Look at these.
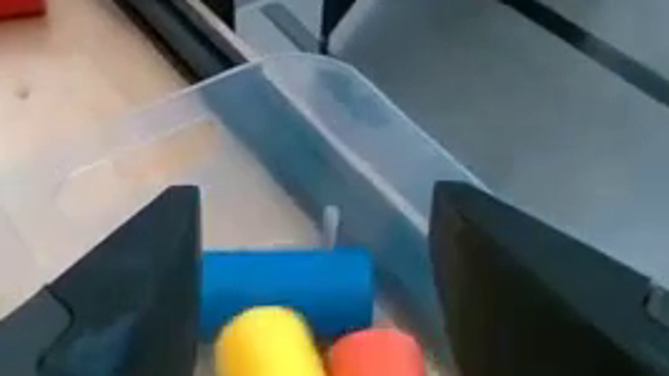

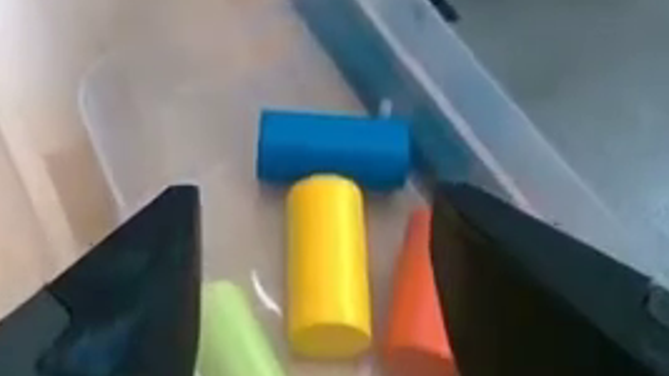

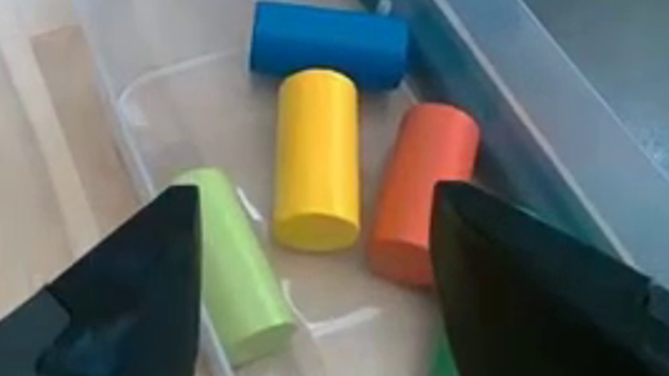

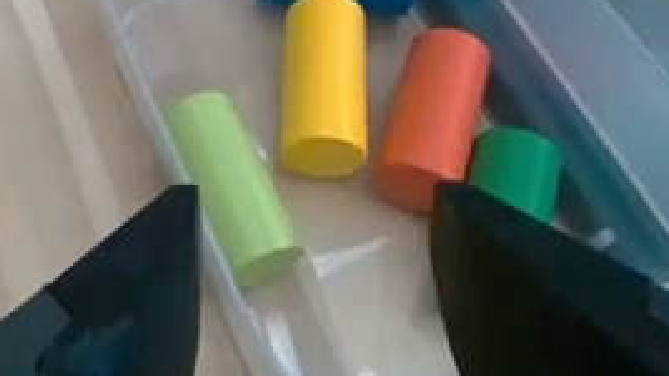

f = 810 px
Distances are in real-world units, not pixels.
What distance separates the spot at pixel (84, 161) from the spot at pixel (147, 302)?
Around 22.8 centimeters
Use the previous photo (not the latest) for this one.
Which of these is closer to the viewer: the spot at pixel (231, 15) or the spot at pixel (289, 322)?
The spot at pixel (289, 322)
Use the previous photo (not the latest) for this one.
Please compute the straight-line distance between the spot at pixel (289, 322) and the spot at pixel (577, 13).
Around 151.3 centimeters
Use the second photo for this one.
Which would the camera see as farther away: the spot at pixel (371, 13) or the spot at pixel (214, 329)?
The spot at pixel (371, 13)
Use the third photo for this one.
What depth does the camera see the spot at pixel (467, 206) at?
Around 9.9 centimeters
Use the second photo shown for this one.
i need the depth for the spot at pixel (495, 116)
Around 30.1 centimeters
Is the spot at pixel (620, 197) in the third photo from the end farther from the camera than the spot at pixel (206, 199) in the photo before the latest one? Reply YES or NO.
YES
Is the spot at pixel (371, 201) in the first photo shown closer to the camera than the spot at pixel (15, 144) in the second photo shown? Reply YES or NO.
YES
